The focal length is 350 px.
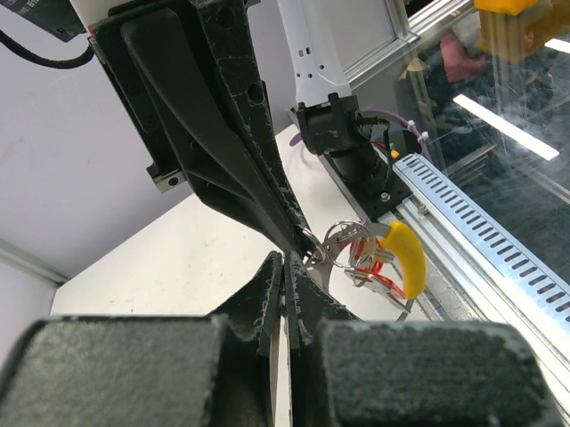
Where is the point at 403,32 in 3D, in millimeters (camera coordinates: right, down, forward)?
(252, -394, 737)

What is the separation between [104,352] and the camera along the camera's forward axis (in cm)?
3.2

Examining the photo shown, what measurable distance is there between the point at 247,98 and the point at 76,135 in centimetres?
68.3

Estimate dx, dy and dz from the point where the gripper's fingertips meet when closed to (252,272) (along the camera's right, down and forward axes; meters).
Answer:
(-0.052, 0.070, 0.401)

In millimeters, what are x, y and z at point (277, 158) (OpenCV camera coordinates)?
(-4, -28, 165)

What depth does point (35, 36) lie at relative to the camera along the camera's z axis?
0.57 meters

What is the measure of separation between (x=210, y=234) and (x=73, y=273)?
501 mm

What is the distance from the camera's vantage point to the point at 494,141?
0.47 m

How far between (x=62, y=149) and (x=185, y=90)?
70.2 centimetres

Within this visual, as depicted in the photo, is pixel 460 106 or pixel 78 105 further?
pixel 78 105

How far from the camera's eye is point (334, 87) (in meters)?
0.44

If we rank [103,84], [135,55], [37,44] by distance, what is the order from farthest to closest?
[103,84] → [37,44] → [135,55]

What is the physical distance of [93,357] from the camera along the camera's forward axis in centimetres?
3.2

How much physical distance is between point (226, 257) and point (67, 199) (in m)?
0.44

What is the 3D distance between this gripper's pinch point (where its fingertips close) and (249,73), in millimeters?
84

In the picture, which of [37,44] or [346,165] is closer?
[346,165]

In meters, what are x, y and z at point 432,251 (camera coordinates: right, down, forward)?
(0.178, 0.042, 0.423)

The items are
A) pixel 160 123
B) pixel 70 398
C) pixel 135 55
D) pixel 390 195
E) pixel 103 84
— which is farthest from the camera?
pixel 103 84

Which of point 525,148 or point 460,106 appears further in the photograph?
point 460,106

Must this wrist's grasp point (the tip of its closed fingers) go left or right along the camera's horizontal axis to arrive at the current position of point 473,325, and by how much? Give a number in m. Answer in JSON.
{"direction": "right", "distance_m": 0.018}

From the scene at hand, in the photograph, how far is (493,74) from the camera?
547 mm

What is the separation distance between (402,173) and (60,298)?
806 millimetres

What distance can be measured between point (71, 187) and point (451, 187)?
0.76m

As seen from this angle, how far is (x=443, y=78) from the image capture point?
23.68 inches

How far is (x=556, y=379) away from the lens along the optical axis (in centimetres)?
29.7

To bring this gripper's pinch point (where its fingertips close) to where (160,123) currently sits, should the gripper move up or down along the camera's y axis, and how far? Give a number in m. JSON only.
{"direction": "up", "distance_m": 0.065}

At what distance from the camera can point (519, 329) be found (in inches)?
12.99
